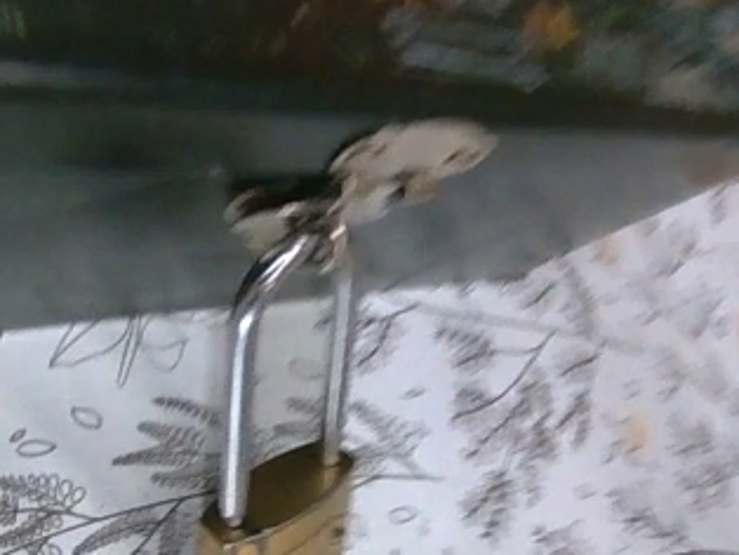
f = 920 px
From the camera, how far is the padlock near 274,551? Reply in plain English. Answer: The padlock near 274,551 sits about 14.2 centimeters away.
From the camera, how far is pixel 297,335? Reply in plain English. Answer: Pixel 297,335 sits about 18.8 centimeters away.
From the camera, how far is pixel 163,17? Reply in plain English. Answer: Pixel 163,17 sits about 8.2 centimeters away.
